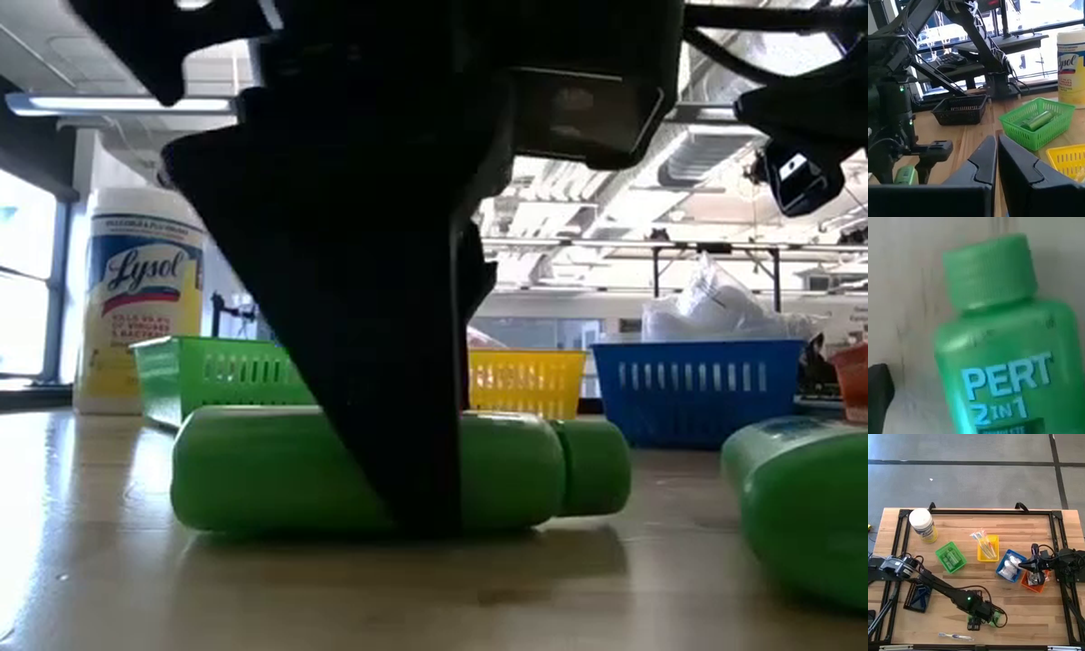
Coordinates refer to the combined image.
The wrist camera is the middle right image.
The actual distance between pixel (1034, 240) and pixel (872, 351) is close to 2 inches.
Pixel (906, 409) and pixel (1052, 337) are 2 inches apart.
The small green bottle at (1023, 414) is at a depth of 3 inches.
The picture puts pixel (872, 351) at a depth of 4 inches.
